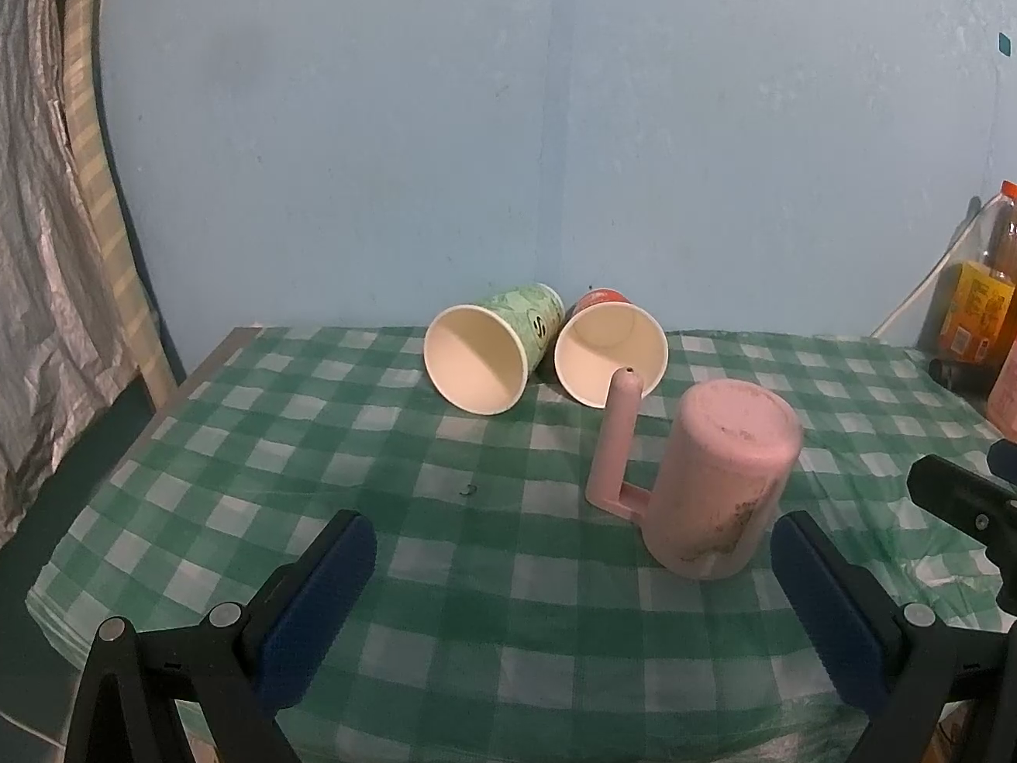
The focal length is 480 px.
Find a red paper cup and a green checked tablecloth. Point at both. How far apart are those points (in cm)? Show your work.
Red paper cup: pixel (611, 348), depth ≈ 42.1 cm
Green checked tablecloth: pixel (450, 596), depth ≈ 22.9 cm
Gap in the image plane ≈ 17.3 cm
Depth gap = 42.1 − 22.9 = 19.2 cm
Distance = √(gap in the image plane² + depth gap²) = √(17.3² + 19.2²) = 25.8 cm
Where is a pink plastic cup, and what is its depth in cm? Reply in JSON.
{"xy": [718, 480], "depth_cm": 21.5}
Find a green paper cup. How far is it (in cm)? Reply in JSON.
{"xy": [493, 348], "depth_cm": 39.6}
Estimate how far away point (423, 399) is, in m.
0.375
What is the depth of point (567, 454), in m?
0.335
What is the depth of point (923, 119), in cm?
38.1
